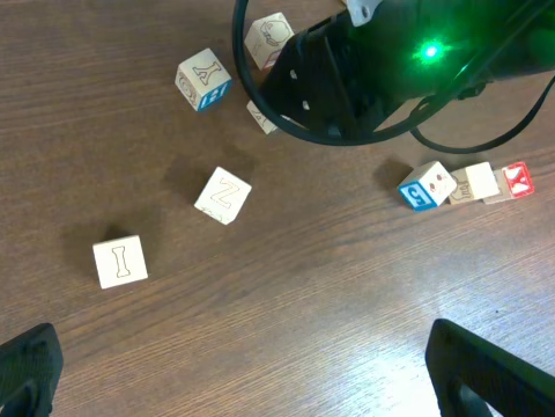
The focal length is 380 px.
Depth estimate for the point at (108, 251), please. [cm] 24.0 centimeters.
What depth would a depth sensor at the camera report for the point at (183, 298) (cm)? 28.0 centimeters.
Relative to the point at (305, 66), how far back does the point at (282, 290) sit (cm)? 8.4 centimeters.
